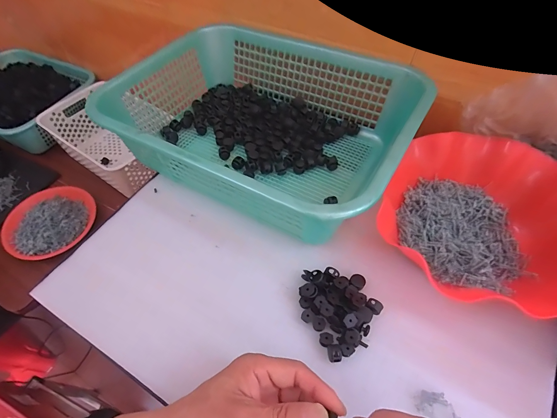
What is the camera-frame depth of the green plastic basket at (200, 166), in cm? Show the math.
Opposite edges: (107, 80), (372, 206)
True size across the line of sight ≈ 41.7 cm
Apparent size = √((372 − 107)² + (206 − 80)²) = 293 px
Focal length ≈ 300 px
Depth = focal length × true size / apparent size = 300 × 41.7 / 293 = 42.7 cm
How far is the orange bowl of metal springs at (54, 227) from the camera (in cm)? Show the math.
Opposite edges: (3, 248), (93, 198)
True size across the line of sight ≈ 23.0 cm
Apparent size = √((93 − 3)² + (248 − 198)²) = 103 px
Depth = focal length × true size / apparent size = 300 × 23.0 / 103 = 67.0 cm
